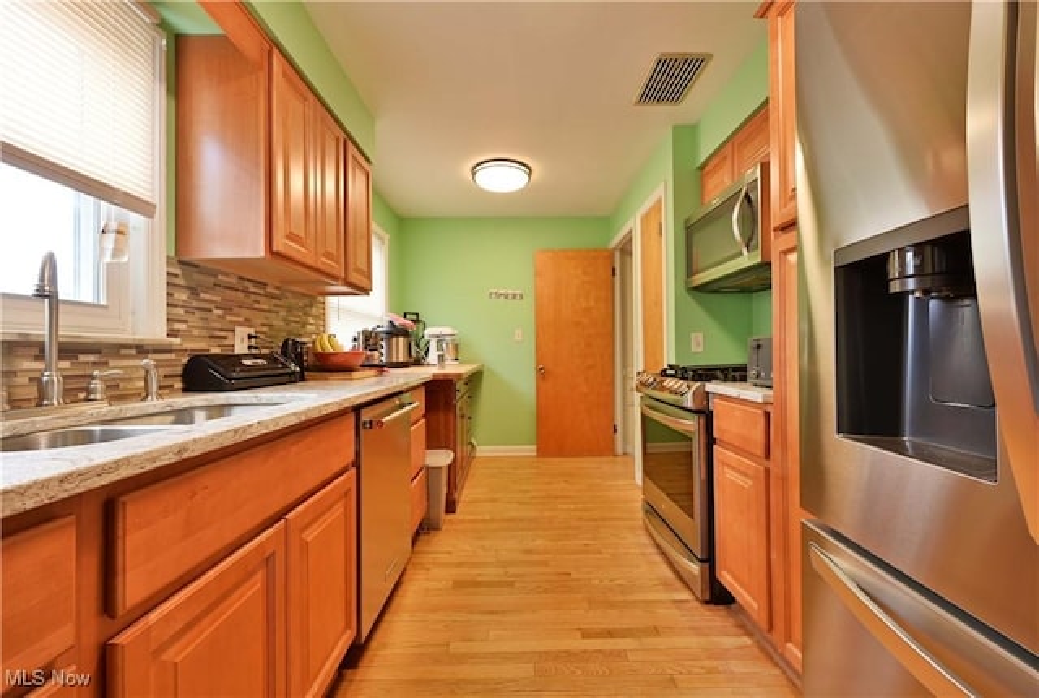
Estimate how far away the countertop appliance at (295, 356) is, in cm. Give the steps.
Edges: (299, 339), (299, 380)
Physical span ~ 19.2 cm
Apparent span = 380 - 339 = 41 px
Focal length ~ 440 px
Depth = focal length * physical span / apparent span = 440 * 19.2 / 41 = 206.0 cm
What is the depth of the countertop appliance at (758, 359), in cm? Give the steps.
Edges: (759, 336), (759, 386)
Physical span ~ 18.5 cm
Apparent span = 386 - 336 = 50 px
Depth = focal length * physical span / apparent span = 440 * 18.5 / 50 = 162.8 cm
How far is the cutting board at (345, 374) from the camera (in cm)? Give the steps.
Edges: (305, 376), (385, 372)
Physical span ~ 37.9 cm
Apparent span = sqrt((385 - 305)**2 + (376 - 372)**2) = 80 px
Depth = focal length * physical span / apparent span = 440 * 37.9 / 80 = 208.4 cm
